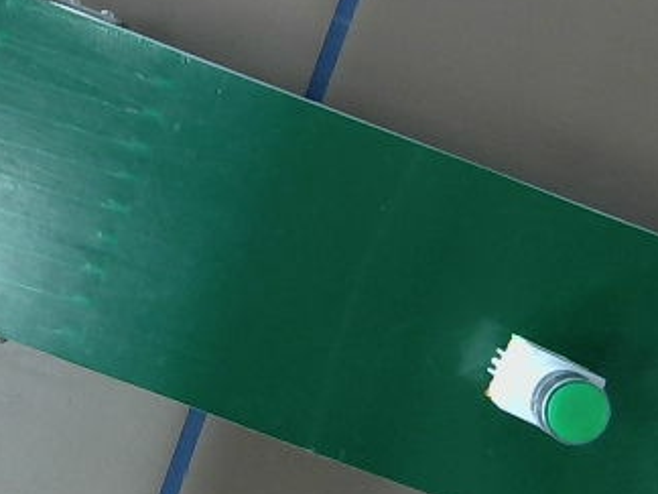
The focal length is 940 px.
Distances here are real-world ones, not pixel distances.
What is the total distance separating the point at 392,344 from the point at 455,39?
168 mm

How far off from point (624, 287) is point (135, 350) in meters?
0.226

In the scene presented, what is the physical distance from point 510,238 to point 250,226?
0.118 metres

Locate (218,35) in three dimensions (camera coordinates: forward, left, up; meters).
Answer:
(0.482, 0.057, 0.110)

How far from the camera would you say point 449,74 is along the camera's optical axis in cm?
49.9

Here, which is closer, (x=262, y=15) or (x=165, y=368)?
(x=165, y=368)

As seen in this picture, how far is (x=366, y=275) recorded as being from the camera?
43.4 cm

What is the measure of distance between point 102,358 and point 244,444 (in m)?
0.113

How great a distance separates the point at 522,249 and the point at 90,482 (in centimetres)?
25.6

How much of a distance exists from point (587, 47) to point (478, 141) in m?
0.075

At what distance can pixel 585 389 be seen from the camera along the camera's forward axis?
392mm

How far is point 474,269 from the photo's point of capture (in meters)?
0.439

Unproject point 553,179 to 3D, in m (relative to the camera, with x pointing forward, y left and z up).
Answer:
(0.512, -0.118, 0.036)

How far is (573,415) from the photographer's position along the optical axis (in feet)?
1.279

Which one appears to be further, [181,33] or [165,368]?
[181,33]

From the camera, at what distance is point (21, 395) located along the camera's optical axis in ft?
1.605

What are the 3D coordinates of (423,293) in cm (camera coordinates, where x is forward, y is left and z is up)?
(43.8, -4.3, -2.1)

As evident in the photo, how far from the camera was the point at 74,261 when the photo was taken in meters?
0.419

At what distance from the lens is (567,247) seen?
17.43 inches

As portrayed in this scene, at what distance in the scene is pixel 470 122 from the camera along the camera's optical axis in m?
0.503

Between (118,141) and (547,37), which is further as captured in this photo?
(547,37)
